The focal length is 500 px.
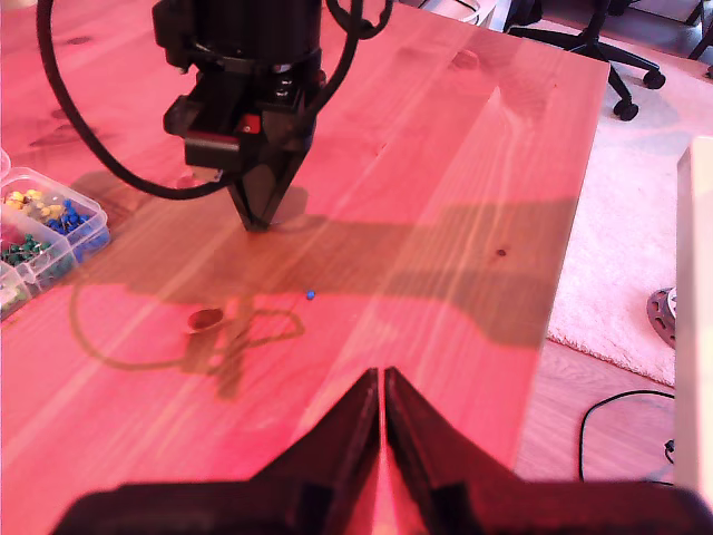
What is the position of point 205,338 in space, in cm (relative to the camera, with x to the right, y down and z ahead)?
(-7.2, 2.9, 23.0)

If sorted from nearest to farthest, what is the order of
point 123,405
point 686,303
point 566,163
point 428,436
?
1. point 428,436
2. point 123,405
3. point 686,303
4. point 566,163

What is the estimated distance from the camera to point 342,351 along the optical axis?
23.3 centimetres

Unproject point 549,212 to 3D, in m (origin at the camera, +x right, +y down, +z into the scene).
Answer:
(0.118, -0.039, 0.322)

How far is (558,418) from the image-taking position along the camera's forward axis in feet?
3.119

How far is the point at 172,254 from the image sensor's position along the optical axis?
0.856 feet

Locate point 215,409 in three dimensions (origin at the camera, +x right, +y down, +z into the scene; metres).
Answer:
(-0.061, 0.056, 0.207)

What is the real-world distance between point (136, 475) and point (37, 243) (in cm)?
12.8

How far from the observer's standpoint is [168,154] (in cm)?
31.6

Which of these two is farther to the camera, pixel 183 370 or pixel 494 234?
pixel 494 234

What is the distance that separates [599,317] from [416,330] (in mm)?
1015

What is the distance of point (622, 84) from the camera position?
182.4 centimetres

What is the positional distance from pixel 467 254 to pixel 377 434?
183mm

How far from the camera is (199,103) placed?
19.1 cm

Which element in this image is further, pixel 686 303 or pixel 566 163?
pixel 566 163

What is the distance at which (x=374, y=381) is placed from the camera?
122 millimetres

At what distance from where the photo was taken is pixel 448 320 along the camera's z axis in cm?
25.2

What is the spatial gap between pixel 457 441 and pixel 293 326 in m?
0.156

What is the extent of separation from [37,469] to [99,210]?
125 mm

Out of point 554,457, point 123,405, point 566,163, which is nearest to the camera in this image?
point 123,405

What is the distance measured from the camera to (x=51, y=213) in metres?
0.259

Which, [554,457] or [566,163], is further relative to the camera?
[554,457]

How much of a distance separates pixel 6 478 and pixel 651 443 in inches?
40.67
